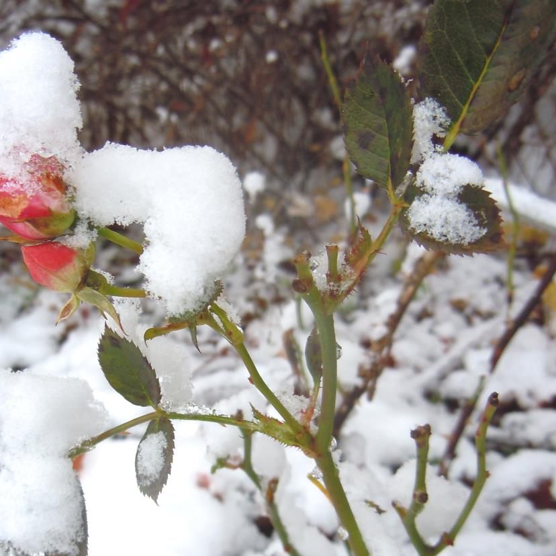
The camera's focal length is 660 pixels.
Query: What's the overall length of the green rose leaf at (379, 125)?
Options: 11.9 centimeters | 5.6 centimeters | 3.8 centimeters | 8.1 centimeters
Result: 3.8 centimeters
Query: Depth reading at the snow clump on leaf at (8, 446)?
Options: 22.3 centimeters | 59.9 centimeters | 98.1 centimeters | 36.5 centimeters
Result: 22.3 centimeters
Query: If you stretched a string from the green rose leaf at (379, 125) straight to the thorny green stem at (326, 421), how long would it be?
Options: 19.4 centimeters | 9.8 centimeters | 38.5 centimeters
Result: 9.8 centimeters
